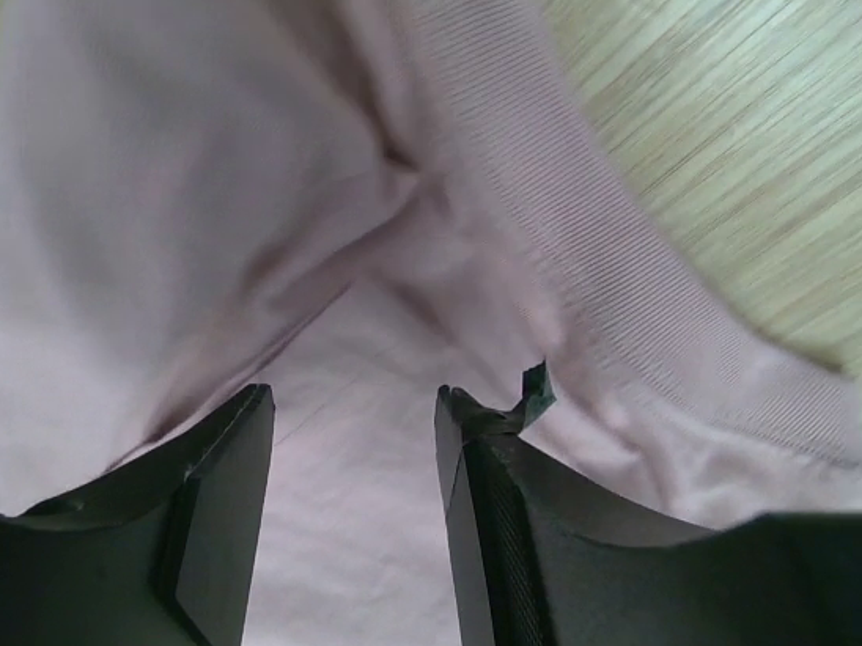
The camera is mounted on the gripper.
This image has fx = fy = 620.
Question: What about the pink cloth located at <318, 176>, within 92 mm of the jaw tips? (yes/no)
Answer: Yes.

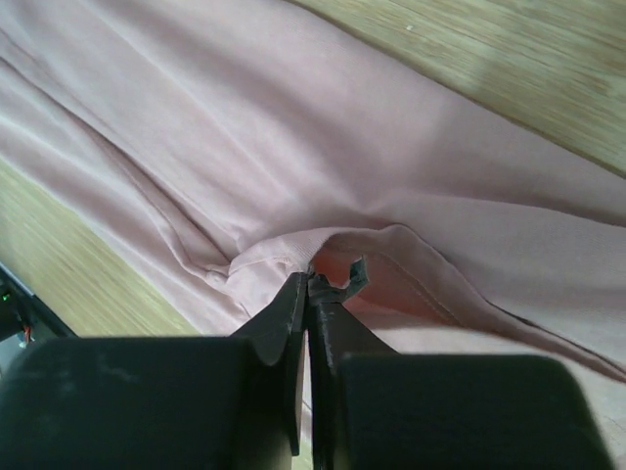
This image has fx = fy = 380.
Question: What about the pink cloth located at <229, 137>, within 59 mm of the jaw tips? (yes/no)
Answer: No.

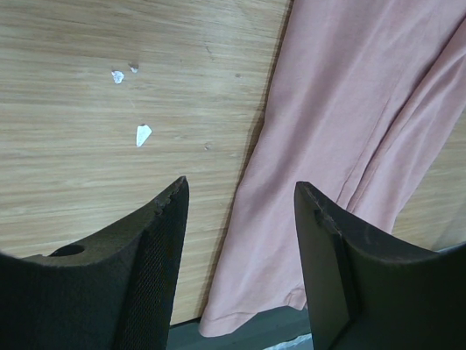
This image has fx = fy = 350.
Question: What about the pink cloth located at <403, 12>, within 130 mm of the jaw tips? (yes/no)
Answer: No.

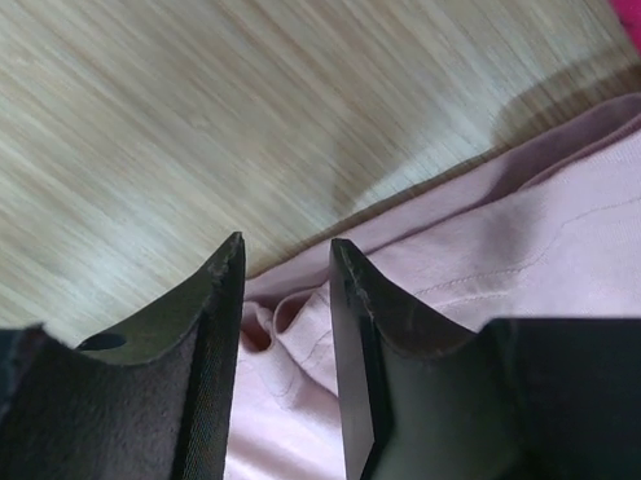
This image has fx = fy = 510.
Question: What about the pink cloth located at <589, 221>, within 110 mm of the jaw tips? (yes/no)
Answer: Yes.

